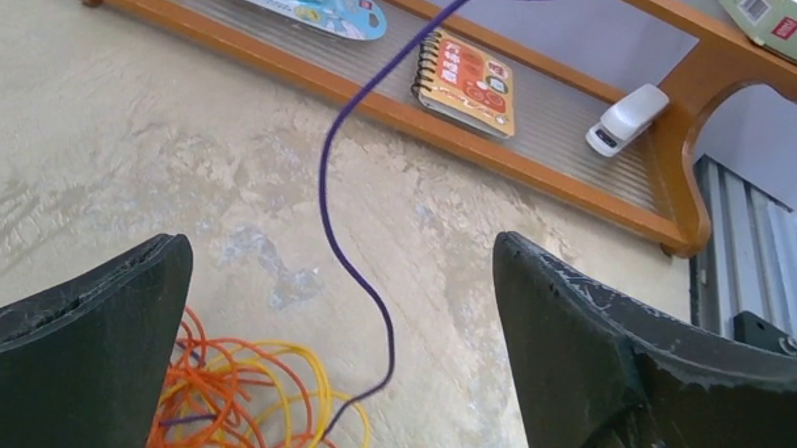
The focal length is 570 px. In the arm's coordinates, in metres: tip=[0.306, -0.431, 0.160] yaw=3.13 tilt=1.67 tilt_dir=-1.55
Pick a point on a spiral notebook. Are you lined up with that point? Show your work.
Spiral notebook: pixel (462, 87)
Going straight down, the gripper lands at: (235, 443)
Gap right in the picture ≈ 0.128 m
Gap up in the picture ≈ 0.274 m
Picture right, in the arm's axes = (cos(yaw), sin(yaw)) = (cos(3.13), sin(3.13)) = (-1.000, 0.012)
Picture up, in the arm's axes = (-sin(yaw), cos(yaw)) = (-0.012, -1.000)
Move = gap right × picture right + gap up × picture up = 0.128 × (-1.000, 0.012) + 0.274 × (-0.012, -1.000) = (-0.131, -0.272) m
New position = tip + move = (0.306, -0.431) + (-0.131, -0.272) = (0.175, -0.703) m
Distance to move = √((-0.131)² + (-0.272)²) = 0.302 m
Lined up (within 0.02 m)? 0.302 ≥ 0.02, so no
